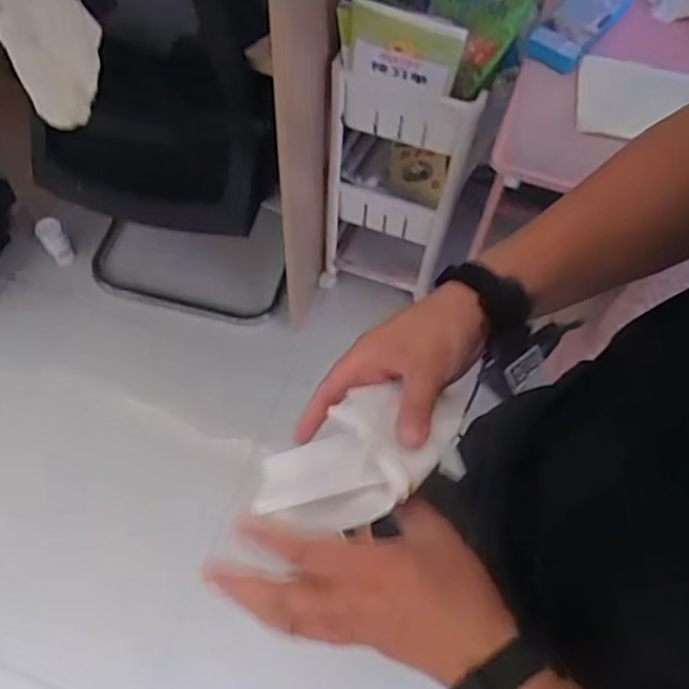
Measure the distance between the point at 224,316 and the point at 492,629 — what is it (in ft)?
4.610

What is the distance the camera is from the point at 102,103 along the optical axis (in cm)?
110.2

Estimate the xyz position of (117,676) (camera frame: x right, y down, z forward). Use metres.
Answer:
(-0.479, 0.700, 1.325)

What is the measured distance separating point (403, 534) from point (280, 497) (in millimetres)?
95

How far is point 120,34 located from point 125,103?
0.116 m

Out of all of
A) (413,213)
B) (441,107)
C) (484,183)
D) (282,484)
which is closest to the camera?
(282,484)

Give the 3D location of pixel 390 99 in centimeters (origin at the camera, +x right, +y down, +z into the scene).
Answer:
(8.5, -45.4, 116.5)

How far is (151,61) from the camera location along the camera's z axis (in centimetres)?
109.7

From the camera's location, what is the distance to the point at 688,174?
1.516ft

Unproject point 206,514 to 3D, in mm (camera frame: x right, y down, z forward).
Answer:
(-362, 445, 1650)

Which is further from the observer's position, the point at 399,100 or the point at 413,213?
the point at 413,213

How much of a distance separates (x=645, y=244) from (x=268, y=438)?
147.1cm

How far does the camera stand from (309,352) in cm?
178.1

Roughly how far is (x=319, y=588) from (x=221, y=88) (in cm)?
96.4

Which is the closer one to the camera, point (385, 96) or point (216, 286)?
point (385, 96)

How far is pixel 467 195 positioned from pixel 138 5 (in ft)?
2.937

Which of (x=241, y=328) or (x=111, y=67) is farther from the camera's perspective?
(x=241, y=328)

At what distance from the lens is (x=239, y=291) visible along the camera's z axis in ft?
5.589

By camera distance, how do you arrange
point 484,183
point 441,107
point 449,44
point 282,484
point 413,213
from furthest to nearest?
1. point 484,183
2. point 413,213
3. point 441,107
4. point 449,44
5. point 282,484

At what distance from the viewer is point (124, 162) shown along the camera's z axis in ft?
3.980

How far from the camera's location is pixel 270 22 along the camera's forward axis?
3.592 feet

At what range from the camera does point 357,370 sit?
0.468 metres

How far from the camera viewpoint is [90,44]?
36.83 inches
